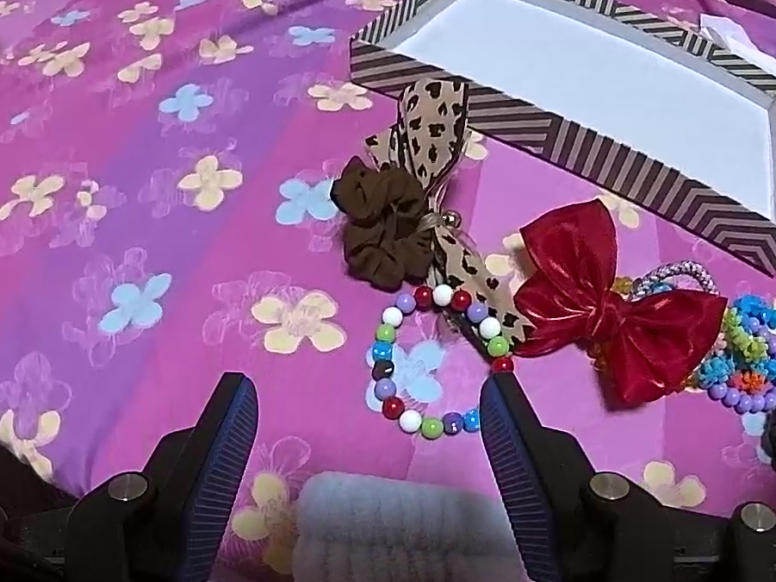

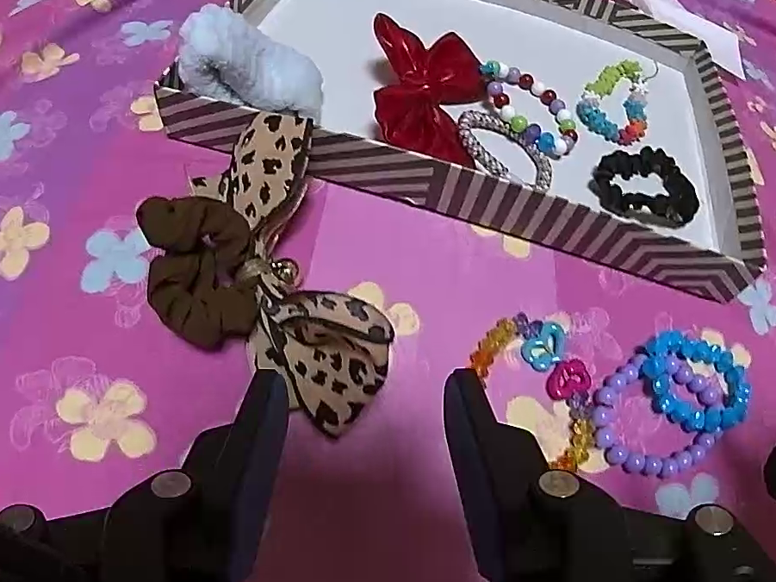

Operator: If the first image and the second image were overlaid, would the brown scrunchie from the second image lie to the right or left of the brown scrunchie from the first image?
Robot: Left.
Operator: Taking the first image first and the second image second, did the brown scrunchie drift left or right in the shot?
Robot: Left.
